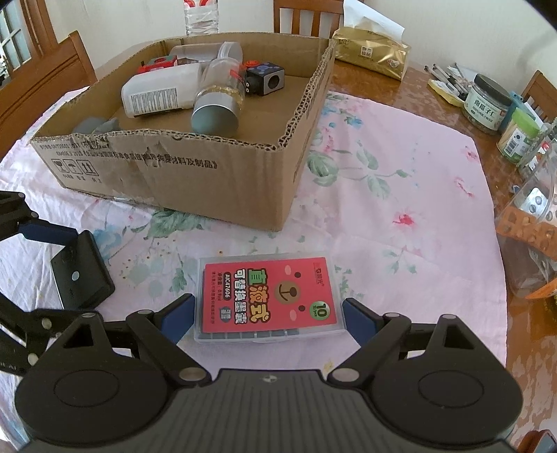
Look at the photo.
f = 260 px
The longest visible dimension of the red label seen at [275, 294] is 0.07 m.
Of the pink floral cloth and the red label seen at [275, 294], the lower depth value goes to the red label.
A straight line from the grey lid seen at [215, 114] to the red label seen at [275, 294] would be 0.14 m long.
Between the grey lid seen at [215, 114] and the gold tissue pack, the one that comes first in depth is the grey lid.
